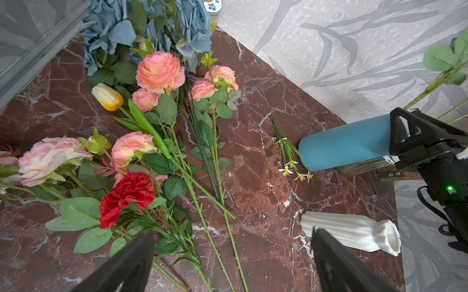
Would the yellow tulip located at (108, 96) make it through a 20 mm-wide passage?
Options: Yes | No
No
